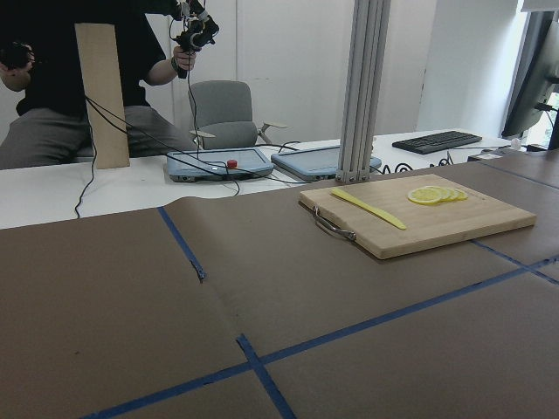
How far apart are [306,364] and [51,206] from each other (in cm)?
81.1

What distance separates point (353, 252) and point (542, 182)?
0.597m

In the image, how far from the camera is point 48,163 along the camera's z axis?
4.293 feet

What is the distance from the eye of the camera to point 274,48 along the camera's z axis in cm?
270.0

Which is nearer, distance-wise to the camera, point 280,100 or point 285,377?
point 285,377

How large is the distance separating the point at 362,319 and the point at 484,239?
30.1cm

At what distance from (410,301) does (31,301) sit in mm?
421

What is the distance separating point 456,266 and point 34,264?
547mm

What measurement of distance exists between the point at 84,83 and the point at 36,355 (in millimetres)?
935

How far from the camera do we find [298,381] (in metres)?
0.352

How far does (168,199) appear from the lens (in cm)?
100.7

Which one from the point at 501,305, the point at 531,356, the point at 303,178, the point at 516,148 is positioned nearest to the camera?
the point at 531,356

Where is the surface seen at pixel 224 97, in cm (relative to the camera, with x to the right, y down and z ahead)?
(-33.8, -69.1, 245.0)

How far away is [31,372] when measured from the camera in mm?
350

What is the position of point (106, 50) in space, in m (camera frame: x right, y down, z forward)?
(-0.471, -0.440, 1.103)

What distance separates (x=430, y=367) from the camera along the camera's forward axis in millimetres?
372

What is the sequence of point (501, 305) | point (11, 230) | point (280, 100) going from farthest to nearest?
point (280, 100) > point (11, 230) > point (501, 305)

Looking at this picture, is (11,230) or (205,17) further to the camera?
(205,17)

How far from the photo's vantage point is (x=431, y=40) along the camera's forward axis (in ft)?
7.971

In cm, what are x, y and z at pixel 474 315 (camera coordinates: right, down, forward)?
(21.5, 11.5, 44.8)

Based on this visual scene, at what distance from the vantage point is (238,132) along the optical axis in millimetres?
2497

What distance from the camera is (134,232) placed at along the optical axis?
60.2cm

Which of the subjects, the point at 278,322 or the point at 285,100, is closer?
the point at 278,322
